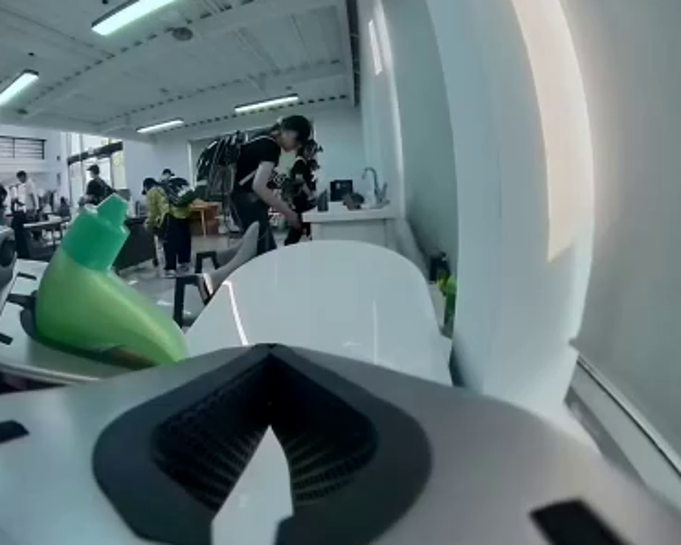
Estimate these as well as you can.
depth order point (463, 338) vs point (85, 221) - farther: point (463, 338)
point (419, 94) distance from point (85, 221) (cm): 161.8
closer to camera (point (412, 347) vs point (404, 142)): point (412, 347)
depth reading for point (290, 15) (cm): 206.2
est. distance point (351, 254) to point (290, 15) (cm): 273.1
